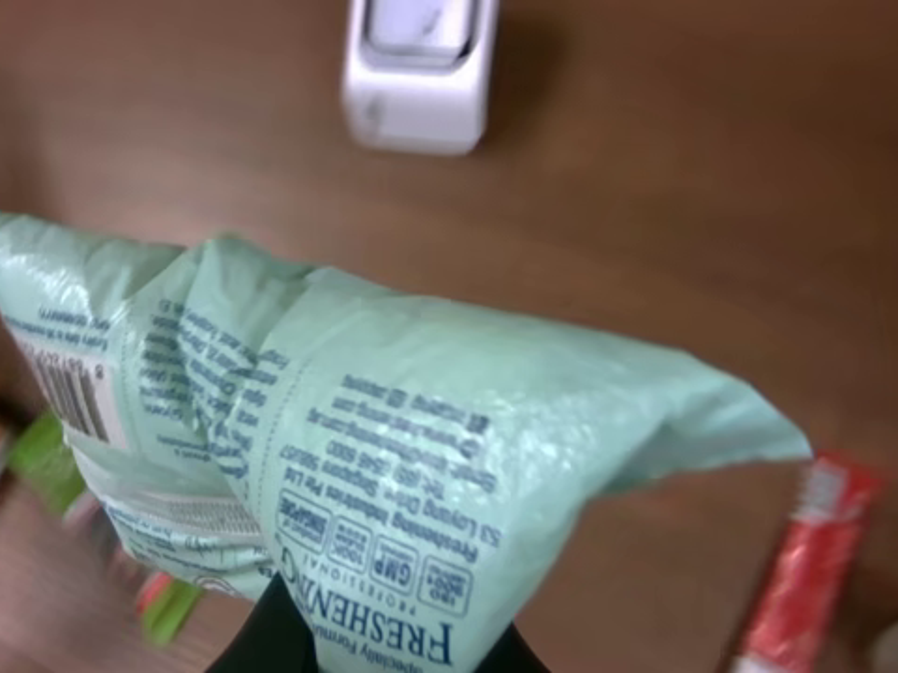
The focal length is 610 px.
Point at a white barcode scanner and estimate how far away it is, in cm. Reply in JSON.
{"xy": [421, 40], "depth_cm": 36.8}
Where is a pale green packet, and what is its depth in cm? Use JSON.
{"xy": [414, 427], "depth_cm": 6.9}
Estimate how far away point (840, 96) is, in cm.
38.7
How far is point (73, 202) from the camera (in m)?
0.475
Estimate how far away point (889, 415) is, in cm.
34.7
